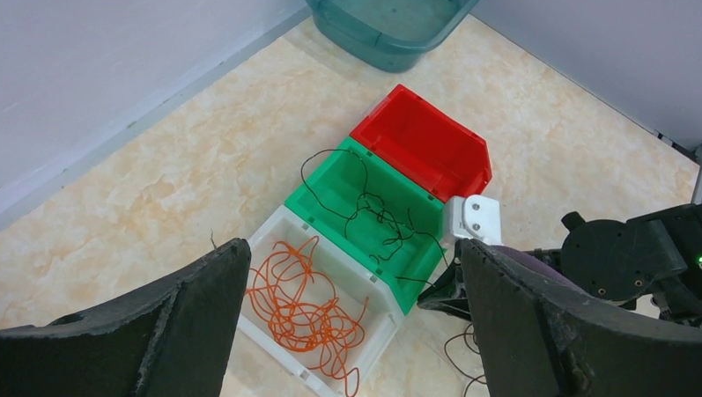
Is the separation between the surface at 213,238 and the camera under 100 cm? yes
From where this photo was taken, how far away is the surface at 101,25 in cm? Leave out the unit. 40.3
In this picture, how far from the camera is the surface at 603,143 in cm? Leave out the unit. 65.3
